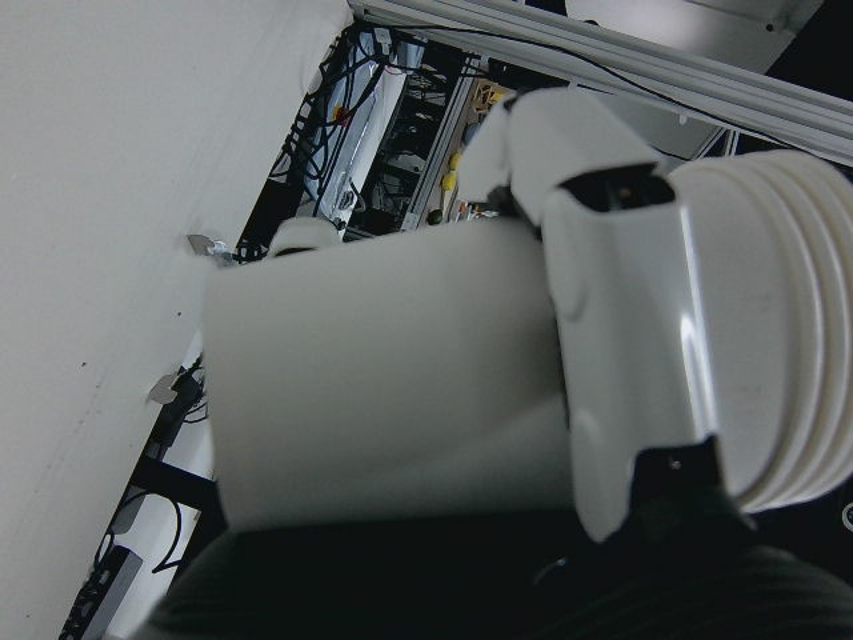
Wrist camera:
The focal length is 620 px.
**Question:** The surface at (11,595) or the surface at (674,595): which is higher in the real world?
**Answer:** surface at (674,595)

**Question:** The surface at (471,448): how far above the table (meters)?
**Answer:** 0.268

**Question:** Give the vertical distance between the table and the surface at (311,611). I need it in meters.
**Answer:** 0.254

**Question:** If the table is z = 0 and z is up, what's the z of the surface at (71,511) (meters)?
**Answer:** 0.000

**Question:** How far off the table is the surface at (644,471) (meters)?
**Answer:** 0.288

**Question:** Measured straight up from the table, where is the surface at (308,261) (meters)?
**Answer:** 0.231

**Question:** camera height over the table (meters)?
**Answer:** 0.263

